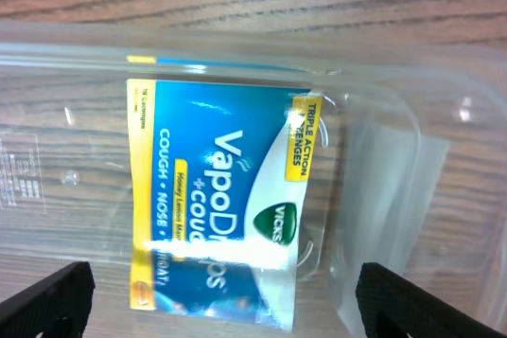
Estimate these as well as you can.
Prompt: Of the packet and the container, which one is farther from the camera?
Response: container

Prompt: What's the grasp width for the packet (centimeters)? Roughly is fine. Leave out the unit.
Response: 7

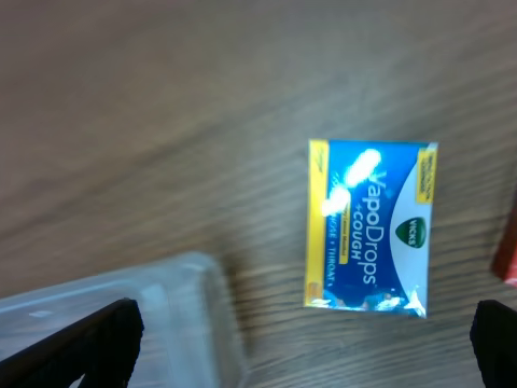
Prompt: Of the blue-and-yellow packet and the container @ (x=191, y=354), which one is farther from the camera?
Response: container

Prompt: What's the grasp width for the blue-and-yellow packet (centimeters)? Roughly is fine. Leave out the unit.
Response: 8

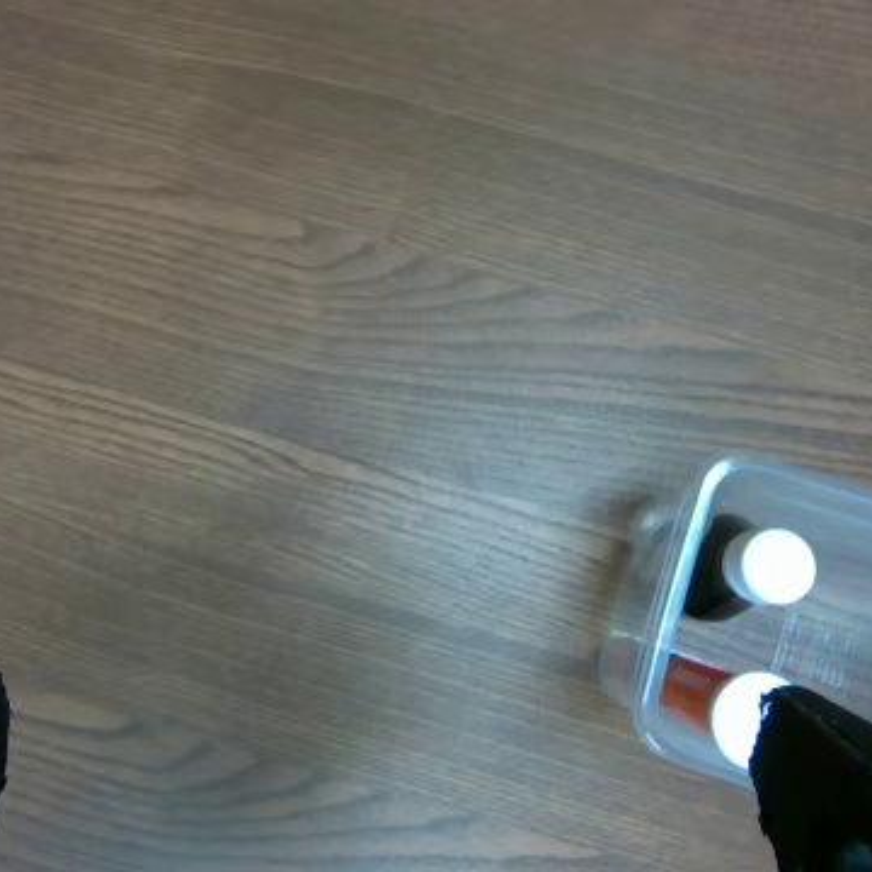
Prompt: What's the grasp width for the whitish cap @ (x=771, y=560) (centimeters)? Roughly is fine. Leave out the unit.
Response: 4

